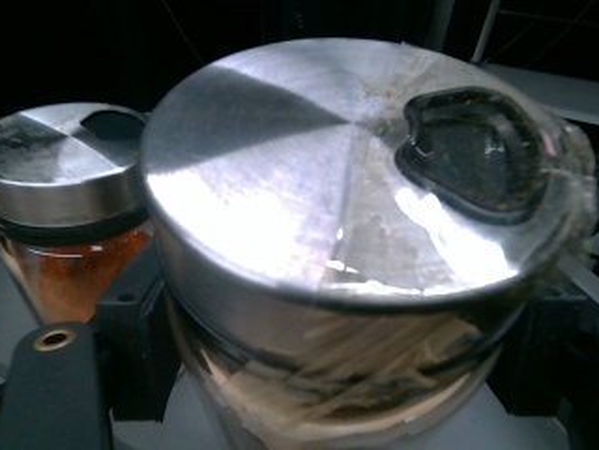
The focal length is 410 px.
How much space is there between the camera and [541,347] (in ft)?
0.238

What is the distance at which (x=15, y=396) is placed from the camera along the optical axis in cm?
5.2

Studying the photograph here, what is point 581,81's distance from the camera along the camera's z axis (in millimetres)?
2248

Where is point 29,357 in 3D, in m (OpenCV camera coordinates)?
(-0.040, 0.020, 0.058)

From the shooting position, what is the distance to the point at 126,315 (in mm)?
68

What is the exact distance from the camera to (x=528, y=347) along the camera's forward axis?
0.073m

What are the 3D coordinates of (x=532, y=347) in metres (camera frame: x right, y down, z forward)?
(0.041, 0.022, 0.073)

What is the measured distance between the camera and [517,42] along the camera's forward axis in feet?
7.735

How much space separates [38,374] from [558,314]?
82 mm

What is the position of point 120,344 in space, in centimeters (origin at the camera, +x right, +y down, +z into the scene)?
(-3.1, 2.1, 6.9)

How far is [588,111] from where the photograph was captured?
2.031 m

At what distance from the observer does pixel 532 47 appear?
233.0cm

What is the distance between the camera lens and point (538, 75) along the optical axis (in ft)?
7.390
